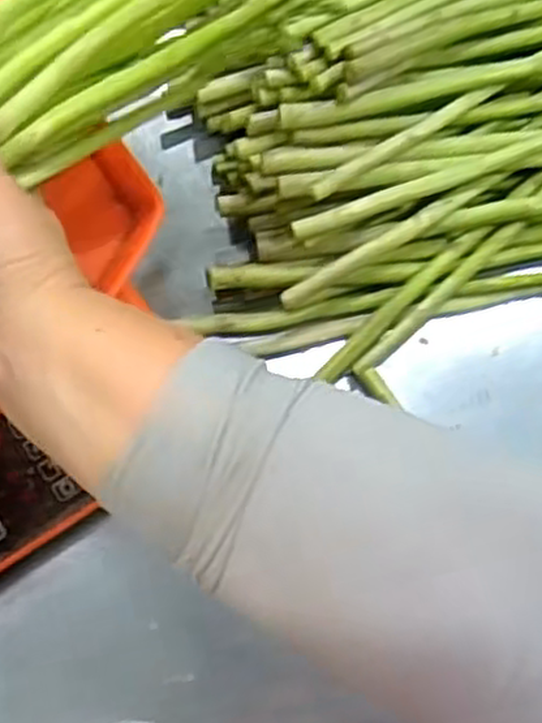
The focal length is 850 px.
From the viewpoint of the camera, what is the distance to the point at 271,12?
1.272 feet

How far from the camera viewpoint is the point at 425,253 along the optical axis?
57.3 centimetres

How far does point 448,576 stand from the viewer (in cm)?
26.8

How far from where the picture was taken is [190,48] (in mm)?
382

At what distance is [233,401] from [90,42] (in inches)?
7.14

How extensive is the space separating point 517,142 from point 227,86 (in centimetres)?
18.8

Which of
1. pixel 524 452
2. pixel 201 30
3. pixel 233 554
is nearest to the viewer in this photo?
pixel 233 554

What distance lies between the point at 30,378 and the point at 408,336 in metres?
0.30

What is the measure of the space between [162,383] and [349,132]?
30.5 centimetres

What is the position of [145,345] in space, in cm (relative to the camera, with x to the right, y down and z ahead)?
(-4.7, -0.5, 31.1)

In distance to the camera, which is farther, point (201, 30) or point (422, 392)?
point (422, 392)

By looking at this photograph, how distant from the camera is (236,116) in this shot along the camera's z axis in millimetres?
571

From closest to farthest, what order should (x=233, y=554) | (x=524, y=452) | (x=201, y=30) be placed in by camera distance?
(x=233, y=554) → (x=201, y=30) → (x=524, y=452)

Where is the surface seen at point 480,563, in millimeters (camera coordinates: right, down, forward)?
(63, 62, 264)

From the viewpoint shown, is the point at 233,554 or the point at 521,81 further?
the point at 521,81

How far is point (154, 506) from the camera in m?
0.30

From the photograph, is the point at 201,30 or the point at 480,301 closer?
the point at 201,30

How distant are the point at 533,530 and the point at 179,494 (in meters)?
0.11

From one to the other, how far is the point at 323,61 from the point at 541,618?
1.290ft

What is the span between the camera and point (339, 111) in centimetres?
54.8

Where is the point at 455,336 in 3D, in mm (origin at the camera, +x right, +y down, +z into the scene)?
(120, -15, 583)

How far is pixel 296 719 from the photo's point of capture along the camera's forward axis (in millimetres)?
498

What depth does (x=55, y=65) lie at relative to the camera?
0.37 meters
